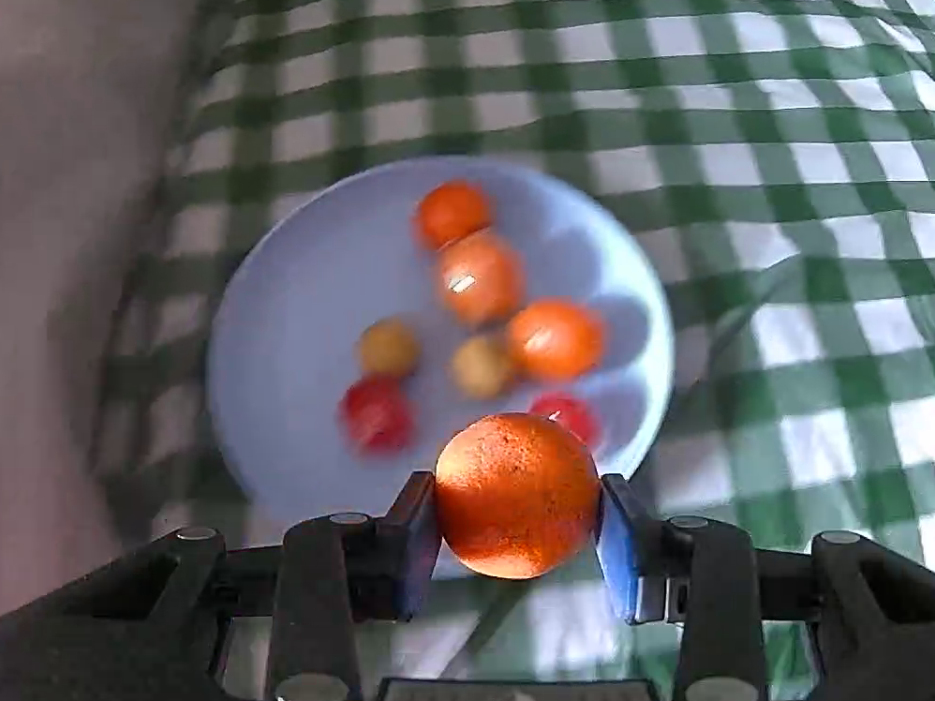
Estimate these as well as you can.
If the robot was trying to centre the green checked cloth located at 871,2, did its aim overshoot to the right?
No.
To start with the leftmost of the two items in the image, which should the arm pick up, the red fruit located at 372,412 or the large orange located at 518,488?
The red fruit.
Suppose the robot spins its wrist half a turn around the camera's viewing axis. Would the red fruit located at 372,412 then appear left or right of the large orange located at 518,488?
Right.
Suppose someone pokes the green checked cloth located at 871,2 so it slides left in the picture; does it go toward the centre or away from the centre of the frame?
Toward the centre.
